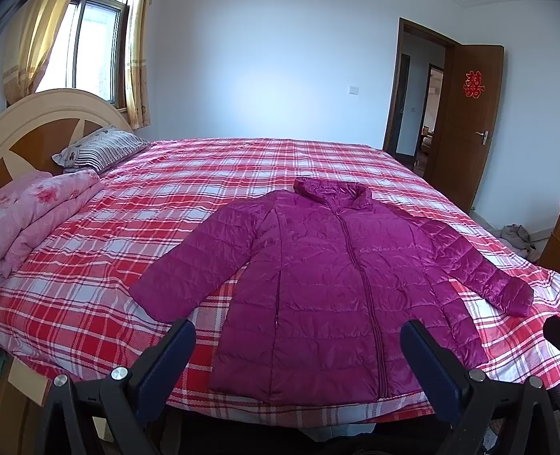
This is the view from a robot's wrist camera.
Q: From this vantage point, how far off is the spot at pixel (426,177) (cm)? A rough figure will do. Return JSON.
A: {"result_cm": 282}
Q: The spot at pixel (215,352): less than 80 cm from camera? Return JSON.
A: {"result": true}
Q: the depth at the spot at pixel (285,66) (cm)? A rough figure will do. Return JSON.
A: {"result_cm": 211}
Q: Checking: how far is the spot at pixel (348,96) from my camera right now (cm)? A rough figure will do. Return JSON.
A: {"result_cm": 227}
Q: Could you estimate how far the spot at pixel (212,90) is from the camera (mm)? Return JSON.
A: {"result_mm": 2188}
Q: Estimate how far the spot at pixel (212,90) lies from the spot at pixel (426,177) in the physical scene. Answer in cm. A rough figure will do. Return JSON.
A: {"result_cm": 279}
